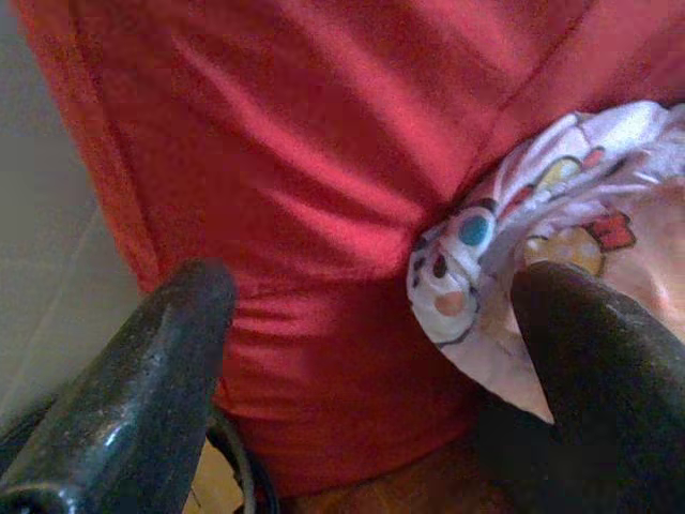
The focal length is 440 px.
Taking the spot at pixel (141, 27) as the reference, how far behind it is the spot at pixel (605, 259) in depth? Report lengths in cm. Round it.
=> 18
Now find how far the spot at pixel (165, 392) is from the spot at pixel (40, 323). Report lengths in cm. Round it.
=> 44
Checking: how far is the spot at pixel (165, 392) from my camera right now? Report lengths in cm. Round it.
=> 6
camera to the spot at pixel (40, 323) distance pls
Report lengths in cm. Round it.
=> 41
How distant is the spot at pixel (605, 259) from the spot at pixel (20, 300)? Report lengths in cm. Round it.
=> 50
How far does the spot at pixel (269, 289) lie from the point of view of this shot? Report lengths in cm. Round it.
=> 32
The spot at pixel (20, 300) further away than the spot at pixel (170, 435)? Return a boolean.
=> true
